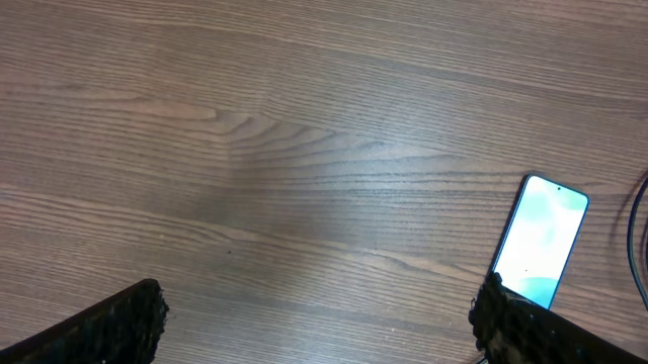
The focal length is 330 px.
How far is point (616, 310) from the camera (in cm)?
37.2
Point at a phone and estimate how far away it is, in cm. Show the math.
Position in the image: (548, 213)
Opposite edges: (507, 228), (570, 252)
Apparent size = √((570 - 507)² + (252 - 228)²) = 67 px
True size ≈ 7.7 cm
Depth = focal length · true size / apparent size = 330 · 7.7 / 67 = 37.9 cm
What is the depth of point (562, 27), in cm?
37.2
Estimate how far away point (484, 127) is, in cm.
36.8
